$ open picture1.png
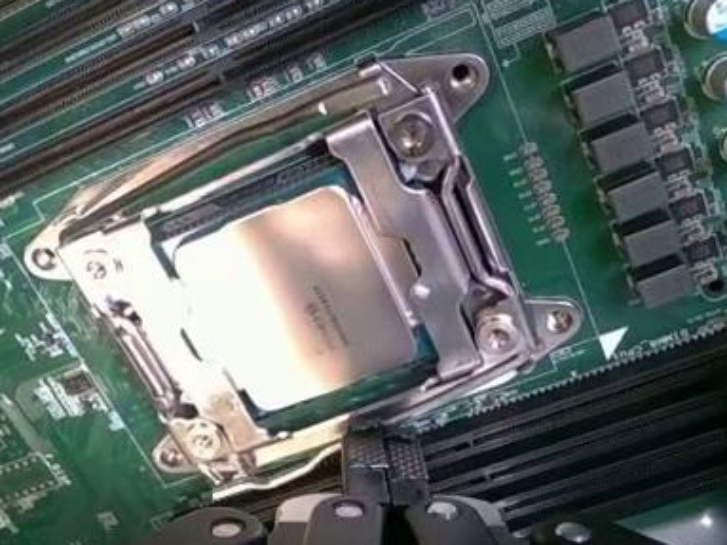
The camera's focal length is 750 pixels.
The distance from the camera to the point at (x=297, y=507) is 11.7 centimetres.
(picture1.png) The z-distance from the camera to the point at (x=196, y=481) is 17.9 centimetres.
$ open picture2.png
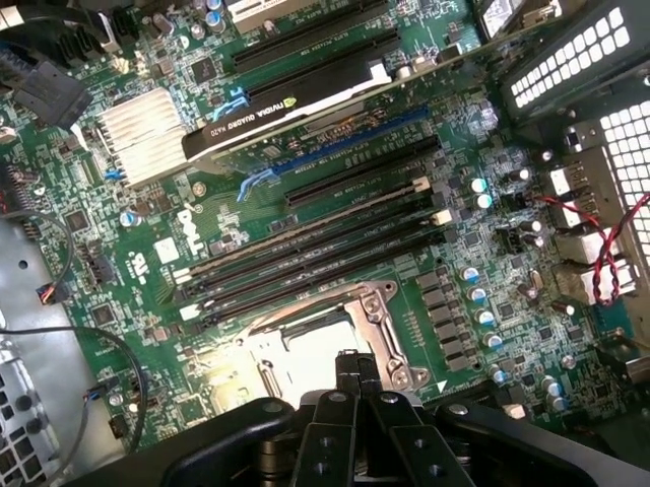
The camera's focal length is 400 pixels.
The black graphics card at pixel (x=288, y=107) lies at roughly 15.6 centimetres from the camera.
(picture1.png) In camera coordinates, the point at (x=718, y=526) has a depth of 18.3 centimetres.
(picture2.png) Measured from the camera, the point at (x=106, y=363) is 24.5 centimetres away.
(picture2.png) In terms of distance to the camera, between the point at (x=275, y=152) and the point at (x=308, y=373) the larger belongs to the point at (x=308, y=373).
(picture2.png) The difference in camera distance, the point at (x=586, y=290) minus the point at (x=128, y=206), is -3.9 centimetres.
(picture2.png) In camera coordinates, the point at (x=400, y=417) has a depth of 9.8 centimetres.
